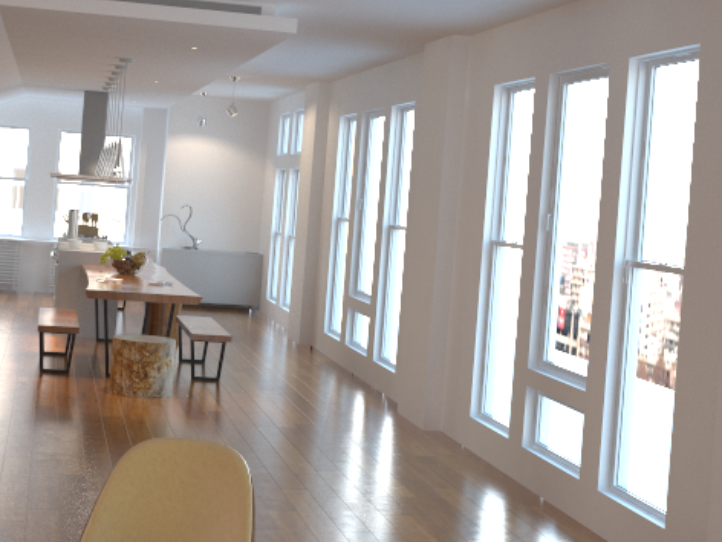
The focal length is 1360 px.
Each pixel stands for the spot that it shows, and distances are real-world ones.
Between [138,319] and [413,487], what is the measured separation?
8.25 meters

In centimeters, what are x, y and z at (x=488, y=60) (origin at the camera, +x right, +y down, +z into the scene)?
(83, -137, 883)

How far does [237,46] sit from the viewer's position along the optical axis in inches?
365

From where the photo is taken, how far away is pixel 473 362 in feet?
28.9

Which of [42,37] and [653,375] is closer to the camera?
[653,375]

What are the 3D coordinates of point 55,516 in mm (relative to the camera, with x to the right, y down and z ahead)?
(-1388, 1113, 6179)

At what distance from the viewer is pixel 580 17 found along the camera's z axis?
733 centimetres

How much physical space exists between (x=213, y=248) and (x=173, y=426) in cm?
903

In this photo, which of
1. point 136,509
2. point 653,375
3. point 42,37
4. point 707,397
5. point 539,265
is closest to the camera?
point 136,509

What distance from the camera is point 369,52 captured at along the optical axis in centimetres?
1075

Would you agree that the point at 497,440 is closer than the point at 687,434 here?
No

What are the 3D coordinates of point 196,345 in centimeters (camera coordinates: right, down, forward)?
(-160, 72, 1320)

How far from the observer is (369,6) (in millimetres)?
8156

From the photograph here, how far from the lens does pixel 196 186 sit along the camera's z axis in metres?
17.5

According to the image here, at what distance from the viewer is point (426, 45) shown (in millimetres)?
9875

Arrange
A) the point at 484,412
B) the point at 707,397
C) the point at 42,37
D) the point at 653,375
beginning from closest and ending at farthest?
the point at 707,397, the point at 653,375, the point at 484,412, the point at 42,37

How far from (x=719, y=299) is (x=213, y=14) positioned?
378 cm

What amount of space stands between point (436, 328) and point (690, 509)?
3653mm

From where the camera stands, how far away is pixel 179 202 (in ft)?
57.4

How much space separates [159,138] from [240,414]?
904cm

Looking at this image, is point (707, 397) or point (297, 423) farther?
point (297, 423)

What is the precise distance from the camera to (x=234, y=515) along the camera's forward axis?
4.19 m

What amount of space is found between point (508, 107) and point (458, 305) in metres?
1.39
